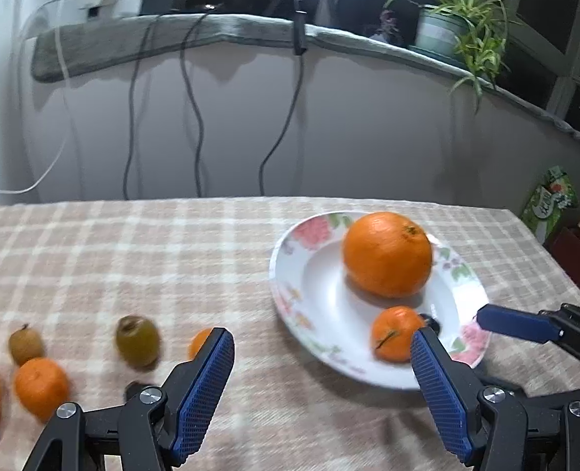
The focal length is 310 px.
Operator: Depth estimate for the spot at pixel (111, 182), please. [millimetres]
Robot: 470 millimeters
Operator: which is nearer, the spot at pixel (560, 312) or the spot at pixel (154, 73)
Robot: The spot at pixel (560, 312)
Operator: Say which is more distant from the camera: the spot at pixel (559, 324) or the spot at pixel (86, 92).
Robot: The spot at pixel (86, 92)
